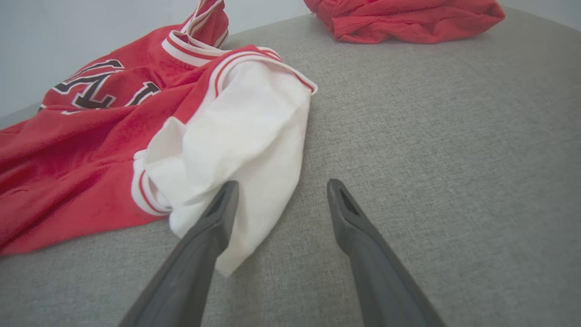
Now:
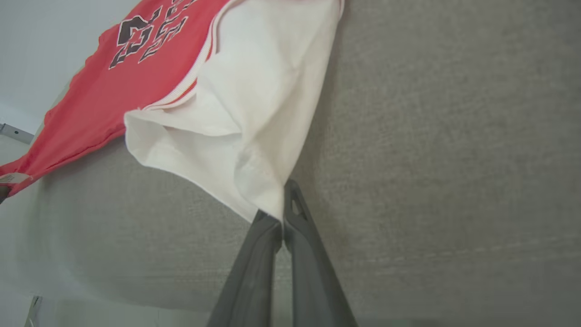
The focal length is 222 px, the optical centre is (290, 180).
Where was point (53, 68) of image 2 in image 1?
out of view
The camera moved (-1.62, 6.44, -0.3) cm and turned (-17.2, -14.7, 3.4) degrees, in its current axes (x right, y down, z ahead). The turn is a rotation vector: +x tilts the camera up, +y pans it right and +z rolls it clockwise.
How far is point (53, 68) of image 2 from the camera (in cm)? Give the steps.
In image 1: out of view, so can't triangulate
Depth ≈ 65.6 cm
